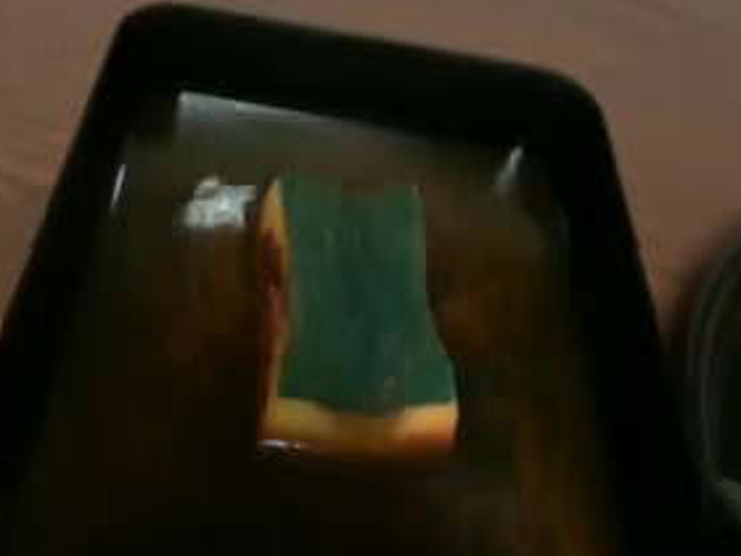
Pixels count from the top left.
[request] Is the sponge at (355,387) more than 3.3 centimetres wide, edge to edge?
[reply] Yes.
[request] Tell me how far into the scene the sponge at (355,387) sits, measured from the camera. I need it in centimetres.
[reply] 24.2 centimetres.
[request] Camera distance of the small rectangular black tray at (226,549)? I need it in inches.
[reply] 9.1 inches.
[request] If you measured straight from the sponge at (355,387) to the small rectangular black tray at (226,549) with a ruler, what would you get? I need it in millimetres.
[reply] 55 millimetres.
